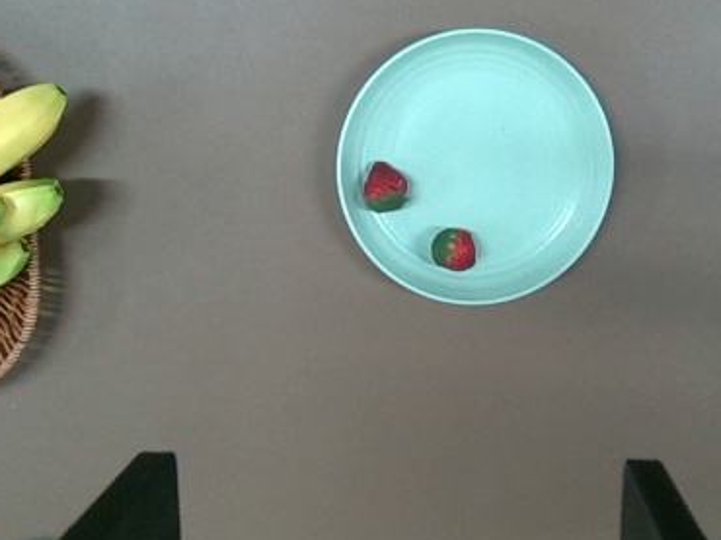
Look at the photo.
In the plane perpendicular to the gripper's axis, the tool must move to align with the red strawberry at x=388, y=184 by 3.3 centimetres left and 5.3 centimetres up.
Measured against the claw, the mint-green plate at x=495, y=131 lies right.
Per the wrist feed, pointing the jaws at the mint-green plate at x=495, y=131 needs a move up.
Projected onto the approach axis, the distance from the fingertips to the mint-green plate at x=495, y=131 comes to 40.2 centimetres.
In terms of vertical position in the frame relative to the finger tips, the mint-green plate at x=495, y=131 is further up.
